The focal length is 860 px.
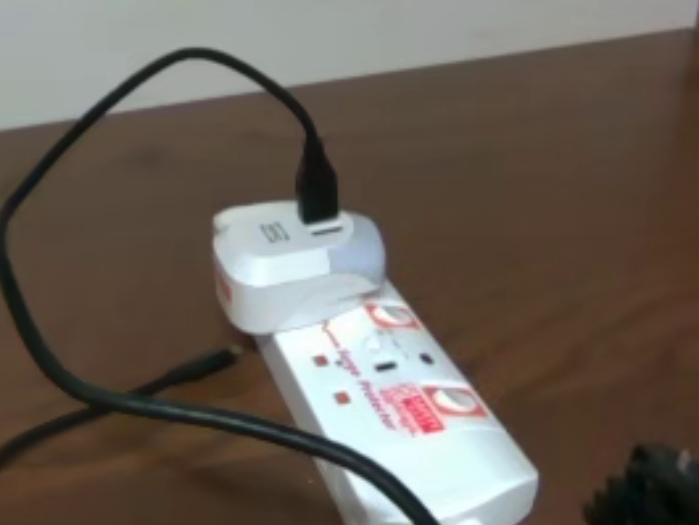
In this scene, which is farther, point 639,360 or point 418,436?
point 639,360

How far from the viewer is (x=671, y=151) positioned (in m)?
0.546

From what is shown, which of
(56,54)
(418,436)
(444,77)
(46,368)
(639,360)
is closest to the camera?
(418,436)

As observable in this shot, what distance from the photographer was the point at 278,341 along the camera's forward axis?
343 millimetres

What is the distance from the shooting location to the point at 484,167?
20.62 inches

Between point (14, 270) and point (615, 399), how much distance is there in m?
0.284

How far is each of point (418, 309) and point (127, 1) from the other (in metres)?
0.301

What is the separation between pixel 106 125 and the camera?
57.0cm

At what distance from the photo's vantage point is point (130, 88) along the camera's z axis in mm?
578

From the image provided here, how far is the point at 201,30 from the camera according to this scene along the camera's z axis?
1.910 feet

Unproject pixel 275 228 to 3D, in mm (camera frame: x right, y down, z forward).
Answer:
(-31, -14, 356)

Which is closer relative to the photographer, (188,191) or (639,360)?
(639,360)

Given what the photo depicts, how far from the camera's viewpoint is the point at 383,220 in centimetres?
47.2

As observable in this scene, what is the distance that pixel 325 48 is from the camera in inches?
24.62

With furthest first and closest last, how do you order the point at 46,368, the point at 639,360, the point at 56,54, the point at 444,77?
the point at 444,77, the point at 56,54, the point at 639,360, the point at 46,368

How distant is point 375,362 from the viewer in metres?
0.326

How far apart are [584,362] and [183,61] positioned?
0.348m

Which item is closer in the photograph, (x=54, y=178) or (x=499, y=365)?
(x=499, y=365)

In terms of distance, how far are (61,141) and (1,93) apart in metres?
0.060

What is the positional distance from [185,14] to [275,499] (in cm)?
37.4

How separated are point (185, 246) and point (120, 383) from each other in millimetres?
110

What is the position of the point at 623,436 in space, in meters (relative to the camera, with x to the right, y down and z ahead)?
(0.098, 0.064, 0.346)

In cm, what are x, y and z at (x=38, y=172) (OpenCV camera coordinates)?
(-19.4, -5.6, 51.1)
